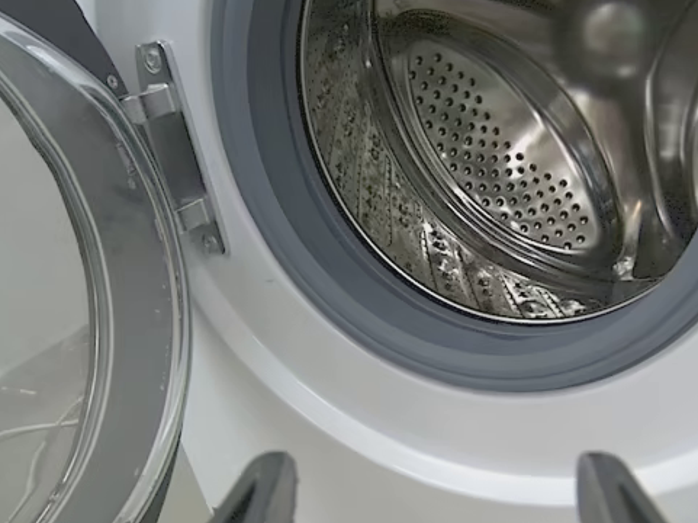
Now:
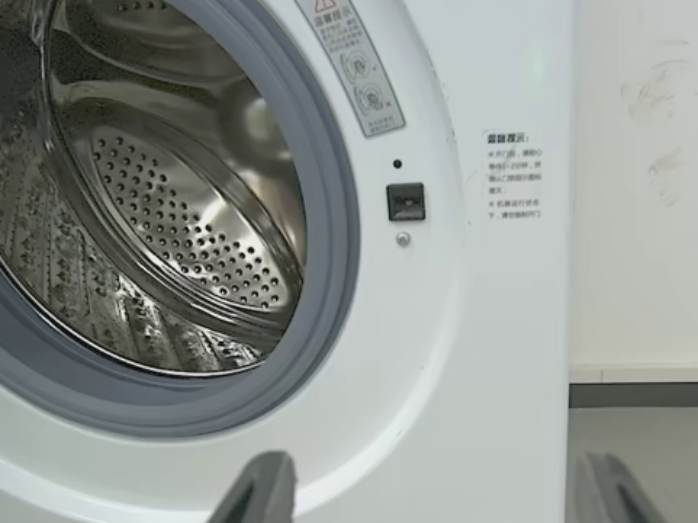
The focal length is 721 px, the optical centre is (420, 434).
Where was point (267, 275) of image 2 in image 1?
[576, 212]
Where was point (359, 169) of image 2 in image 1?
out of view
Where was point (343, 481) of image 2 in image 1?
out of view
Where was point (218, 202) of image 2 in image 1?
[536, 127]
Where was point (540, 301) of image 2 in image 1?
out of view
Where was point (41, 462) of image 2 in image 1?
[350, 401]
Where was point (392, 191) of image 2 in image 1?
out of view
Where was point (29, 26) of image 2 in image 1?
out of view
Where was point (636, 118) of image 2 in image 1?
out of view
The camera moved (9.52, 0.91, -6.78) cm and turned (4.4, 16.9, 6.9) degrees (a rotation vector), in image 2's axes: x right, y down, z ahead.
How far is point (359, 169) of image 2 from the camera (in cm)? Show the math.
In image 1: out of view, so can't triangulate
Estimated depth ~ 43.2 cm
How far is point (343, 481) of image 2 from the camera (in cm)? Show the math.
In image 1: out of view, so can't triangulate
Estimated depth ~ 54.2 cm
